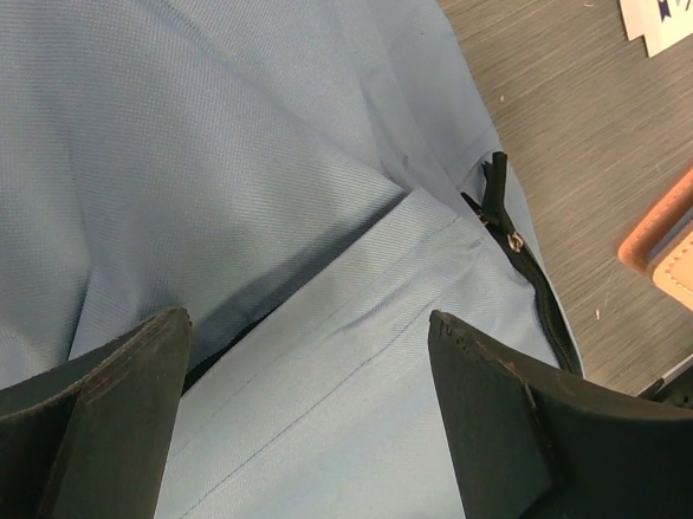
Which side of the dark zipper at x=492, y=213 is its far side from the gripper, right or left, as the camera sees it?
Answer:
right
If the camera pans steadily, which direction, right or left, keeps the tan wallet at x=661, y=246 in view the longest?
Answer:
right
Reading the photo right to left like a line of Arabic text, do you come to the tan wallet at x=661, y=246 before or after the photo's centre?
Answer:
before
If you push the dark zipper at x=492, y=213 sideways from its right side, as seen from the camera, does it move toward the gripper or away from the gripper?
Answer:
toward the gripper
